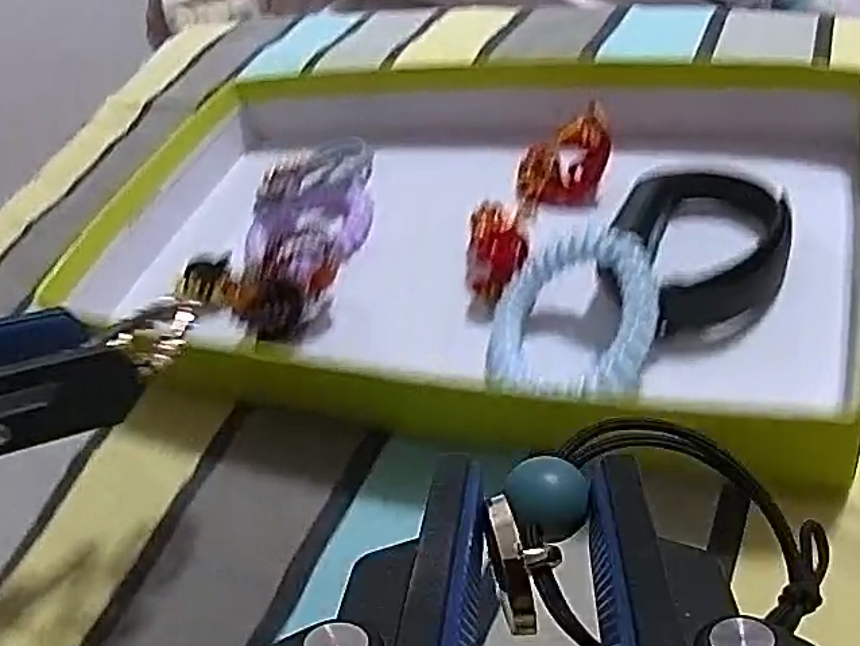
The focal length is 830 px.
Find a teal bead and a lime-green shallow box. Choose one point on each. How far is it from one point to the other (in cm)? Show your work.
Teal bead: at (545, 492), depth ~ 11.5 cm
Lime-green shallow box: at (395, 383), depth ~ 21.2 cm
Gap across the image ~ 3.7 cm
Depth gap = 21.2 - 11.5 = 9.7 cm
Straight-line distance = sqrt(gap across the image**2 + depth gap**2) = sqrt(3.7**2 + 9.7**2) = 10.4 cm
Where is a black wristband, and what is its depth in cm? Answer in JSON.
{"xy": [739, 291], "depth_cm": 22.9}
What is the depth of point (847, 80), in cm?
27.0
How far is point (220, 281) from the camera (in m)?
0.29
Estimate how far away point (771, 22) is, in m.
0.36
